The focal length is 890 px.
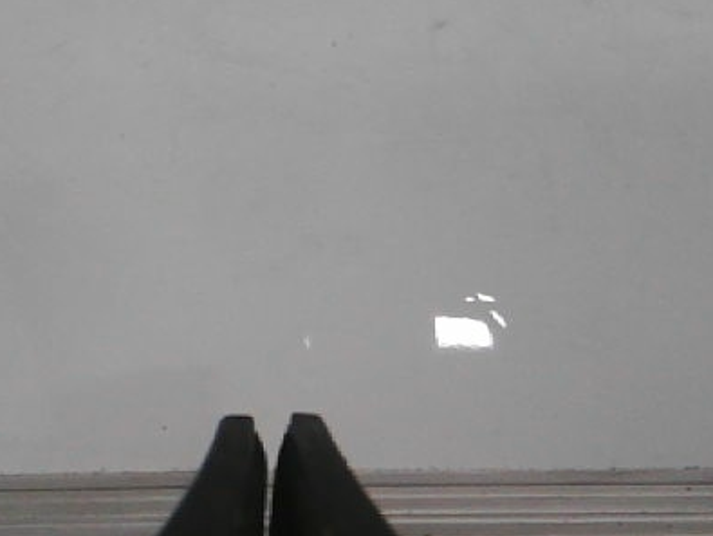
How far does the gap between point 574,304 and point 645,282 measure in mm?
14

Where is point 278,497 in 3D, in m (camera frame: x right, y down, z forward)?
(-0.009, 0.025, 0.098)

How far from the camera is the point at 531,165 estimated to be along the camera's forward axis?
17.4 centimetres

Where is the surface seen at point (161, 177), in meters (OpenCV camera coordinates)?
(-0.037, -0.017, 0.166)

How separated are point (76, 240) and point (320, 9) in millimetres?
64

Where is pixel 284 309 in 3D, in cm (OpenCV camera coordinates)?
(-1.4, 0.8, 16.9)

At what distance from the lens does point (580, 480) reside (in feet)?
0.578

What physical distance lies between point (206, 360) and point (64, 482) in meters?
0.035

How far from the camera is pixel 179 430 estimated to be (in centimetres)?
16.7

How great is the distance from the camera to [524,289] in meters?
0.174

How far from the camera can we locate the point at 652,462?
0.177 m

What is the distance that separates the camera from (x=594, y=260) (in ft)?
0.576

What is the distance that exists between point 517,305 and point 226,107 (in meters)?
0.067

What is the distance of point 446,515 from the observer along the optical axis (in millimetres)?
173

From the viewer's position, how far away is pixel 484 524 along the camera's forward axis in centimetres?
17.4

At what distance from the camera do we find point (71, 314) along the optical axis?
0.538 feet

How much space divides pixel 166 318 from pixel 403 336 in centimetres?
4.5
